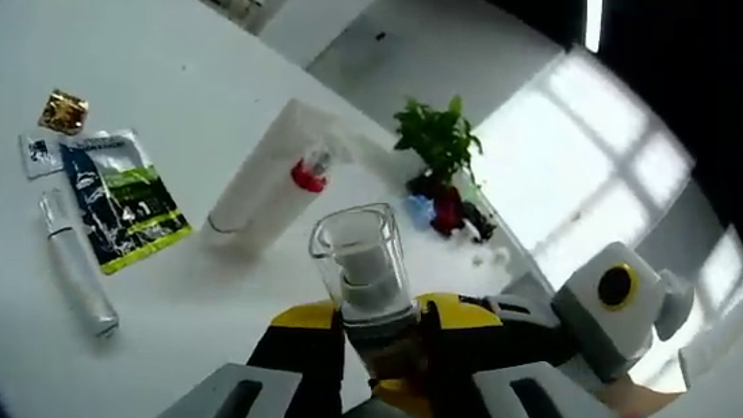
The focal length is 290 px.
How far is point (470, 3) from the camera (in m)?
2.622
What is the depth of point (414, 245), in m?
0.741
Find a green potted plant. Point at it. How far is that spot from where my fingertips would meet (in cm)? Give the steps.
Where the fingertips would meet: at (371, 289), depth: about 12.4 cm
Green potted plant: at (444, 140), depth: about 103.1 cm
Forward = object depth - fingertip depth = 103.1 - 12.4 = 90.7 cm
Right of the fingertips: about 25.2 cm
Down from the fingertips: about -19.4 cm
Total distance = sqrt(forward^2 + right^2 + down^2) = sqrt(90.7^2 + 25.2^2 + (-19.4)^2) = 96.1 cm
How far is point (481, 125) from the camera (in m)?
2.347
